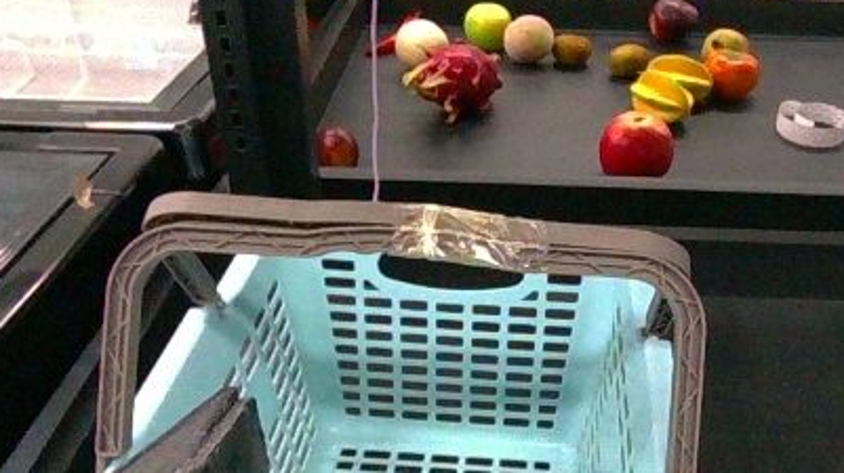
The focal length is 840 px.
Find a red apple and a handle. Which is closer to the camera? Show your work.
Red apple: at (634, 144), depth ≈ 106.3 cm
Handle: at (186, 223), depth ≈ 40.4 cm
Comparison: 40.4 < 106.3
Closer to the camera: handle
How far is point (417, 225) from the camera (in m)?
0.398
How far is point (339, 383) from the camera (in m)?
0.690
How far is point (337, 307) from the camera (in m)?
0.650
